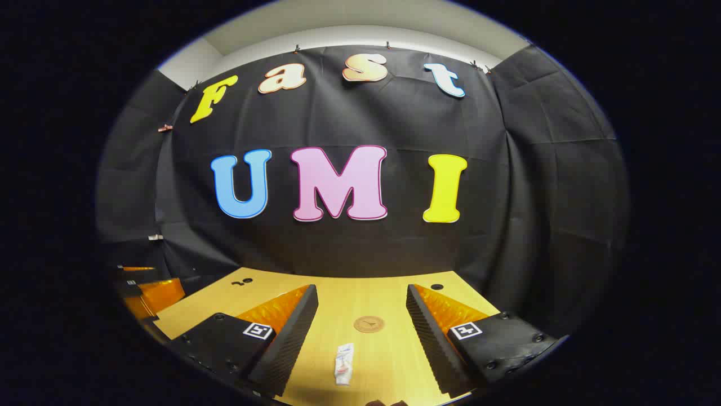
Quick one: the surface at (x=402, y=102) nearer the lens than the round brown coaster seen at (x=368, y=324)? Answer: No
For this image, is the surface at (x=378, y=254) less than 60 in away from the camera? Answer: Yes
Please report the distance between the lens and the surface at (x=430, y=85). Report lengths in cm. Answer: 57.8 cm
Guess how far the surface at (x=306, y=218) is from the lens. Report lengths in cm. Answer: 65.9 cm
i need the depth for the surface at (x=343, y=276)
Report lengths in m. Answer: 0.753 m
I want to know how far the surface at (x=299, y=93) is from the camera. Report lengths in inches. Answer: 22.6 in
